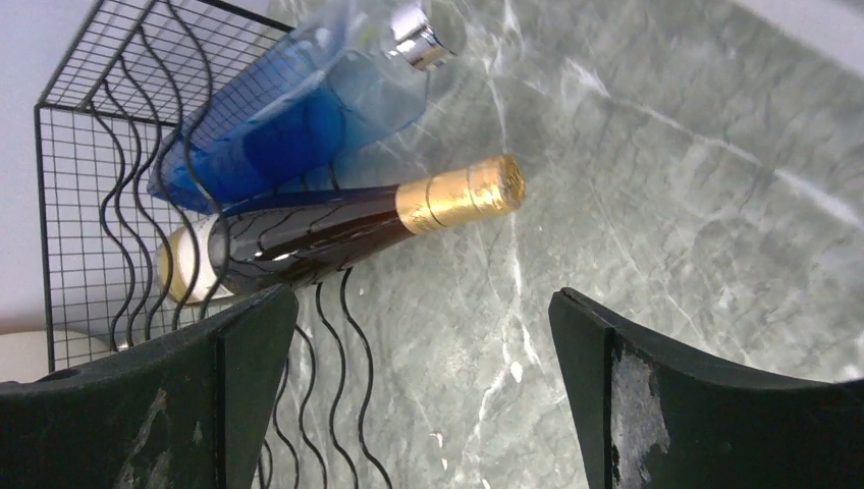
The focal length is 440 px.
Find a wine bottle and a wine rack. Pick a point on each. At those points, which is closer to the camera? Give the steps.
Wine bottle: pixel (301, 234), depth ≈ 26.9 cm
Wine rack: pixel (94, 196), depth ≈ 45.2 cm
Compare the depths: 26.9 < 45.2
Answer: wine bottle
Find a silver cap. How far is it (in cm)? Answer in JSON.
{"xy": [427, 25], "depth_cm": 20.4}
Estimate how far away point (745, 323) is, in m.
0.182
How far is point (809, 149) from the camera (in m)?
0.169
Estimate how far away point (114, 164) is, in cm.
43.8
